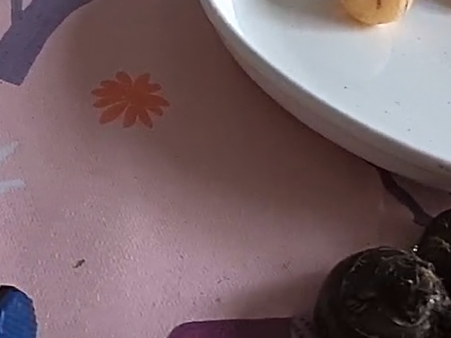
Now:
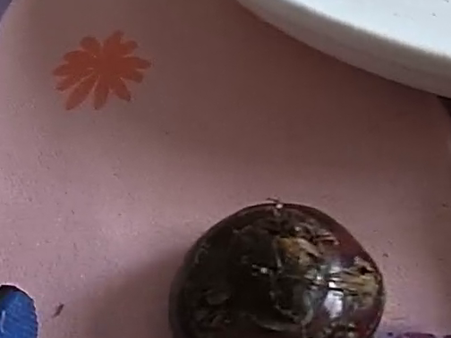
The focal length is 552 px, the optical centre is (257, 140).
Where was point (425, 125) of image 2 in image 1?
[365, 189]
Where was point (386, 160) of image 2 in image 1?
[332, 207]
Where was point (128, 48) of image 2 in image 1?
[152, 88]
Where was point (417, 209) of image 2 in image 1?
[350, 243]
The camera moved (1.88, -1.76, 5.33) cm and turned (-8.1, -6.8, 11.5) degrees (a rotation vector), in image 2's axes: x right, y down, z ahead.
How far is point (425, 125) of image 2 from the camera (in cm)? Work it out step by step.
Match in image 1: (365, 189)
Lens distortion: too large to triangulate
Depth by eye ≈ 15.5 cm
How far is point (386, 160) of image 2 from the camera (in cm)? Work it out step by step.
Match in image 1: (332, 207)
Lens distortion: small
Corrected for the turn = (332, 207) rotated by (8.1, 6.8, -11.5) degrees = (404, 106)
Disparity in y = 106 - 160 = -54 px
Pixels from centre = 106 - 140 = -34 px
Depth = (focal length · move down - pixels from centre · move ahead) / disparity = (552 · (-1.76) - (-34) · 5.33) / (-54) = (-971.52 - (-181.22)) / (-54) = -790.3 / (-54) = 14.6 cm
